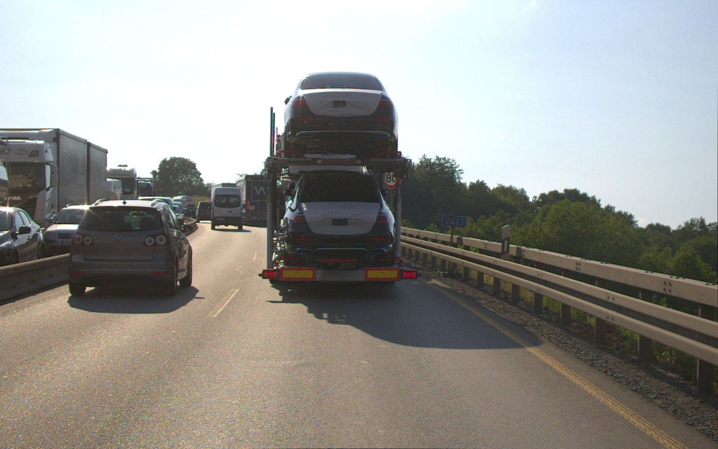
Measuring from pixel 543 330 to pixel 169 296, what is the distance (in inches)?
274

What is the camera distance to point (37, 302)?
19510 millimetres

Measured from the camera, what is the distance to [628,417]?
30.9 ft

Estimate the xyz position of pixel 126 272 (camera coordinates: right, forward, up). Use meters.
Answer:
(-3.54, 19.70, -0.80)

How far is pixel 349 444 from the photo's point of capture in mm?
8297

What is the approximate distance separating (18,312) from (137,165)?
61501mm

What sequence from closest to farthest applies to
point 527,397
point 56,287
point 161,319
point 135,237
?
point 527,397, point 161,319, point 135,237, point 56,287

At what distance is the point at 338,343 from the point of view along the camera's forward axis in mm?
14207

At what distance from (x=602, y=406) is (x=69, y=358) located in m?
5.39

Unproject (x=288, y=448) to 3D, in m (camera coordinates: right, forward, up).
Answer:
(-0.43, 8.07, -1.43)

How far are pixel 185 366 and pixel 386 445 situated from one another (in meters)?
4.24

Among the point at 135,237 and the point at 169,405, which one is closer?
the point at 169,405

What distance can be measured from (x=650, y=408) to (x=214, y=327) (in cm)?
725

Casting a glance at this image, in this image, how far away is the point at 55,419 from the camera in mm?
9038

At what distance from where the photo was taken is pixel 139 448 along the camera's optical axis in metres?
8.19

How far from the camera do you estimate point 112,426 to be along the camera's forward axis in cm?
880

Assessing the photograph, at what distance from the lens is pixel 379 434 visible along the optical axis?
343 inches

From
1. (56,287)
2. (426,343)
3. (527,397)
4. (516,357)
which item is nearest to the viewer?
(527,397)

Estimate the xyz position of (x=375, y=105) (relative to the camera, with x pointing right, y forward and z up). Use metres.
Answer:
(0.29, 20.23, 1.80)

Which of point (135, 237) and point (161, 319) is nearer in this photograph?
point (161, 319)

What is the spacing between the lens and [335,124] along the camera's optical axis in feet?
66.3

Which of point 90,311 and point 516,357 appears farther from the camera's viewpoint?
point 90,311

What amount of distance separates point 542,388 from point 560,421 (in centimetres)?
166
